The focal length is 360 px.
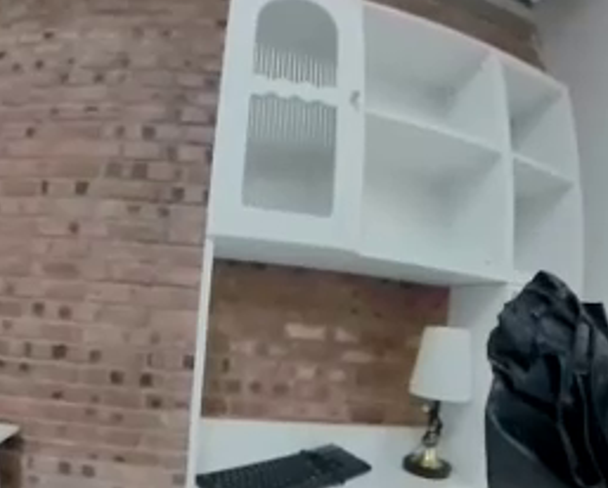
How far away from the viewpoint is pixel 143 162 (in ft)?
3.172

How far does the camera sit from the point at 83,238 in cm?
88.2

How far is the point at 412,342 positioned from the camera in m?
1.090

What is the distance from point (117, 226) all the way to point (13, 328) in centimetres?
42.7

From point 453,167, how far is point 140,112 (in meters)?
0.890

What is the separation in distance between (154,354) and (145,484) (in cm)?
40.0

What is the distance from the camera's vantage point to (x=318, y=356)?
1.000 meters

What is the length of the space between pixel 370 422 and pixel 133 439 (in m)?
0.715

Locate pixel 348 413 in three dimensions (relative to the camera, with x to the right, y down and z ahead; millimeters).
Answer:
(150, 493, 995)

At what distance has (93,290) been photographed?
862 millimetres

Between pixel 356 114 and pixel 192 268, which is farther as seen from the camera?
pixel 192 268

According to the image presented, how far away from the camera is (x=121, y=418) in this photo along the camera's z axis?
81.6 cm

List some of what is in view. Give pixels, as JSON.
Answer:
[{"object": "umbrella", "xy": [564, 403]}]

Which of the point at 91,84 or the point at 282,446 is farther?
the point at 91,84

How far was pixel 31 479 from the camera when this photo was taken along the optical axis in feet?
2.273

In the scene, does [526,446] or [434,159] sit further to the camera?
[434,159]

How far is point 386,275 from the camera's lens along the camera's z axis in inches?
40.93

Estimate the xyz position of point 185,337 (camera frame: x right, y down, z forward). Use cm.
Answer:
(-31.9, 24.8, 91.0)
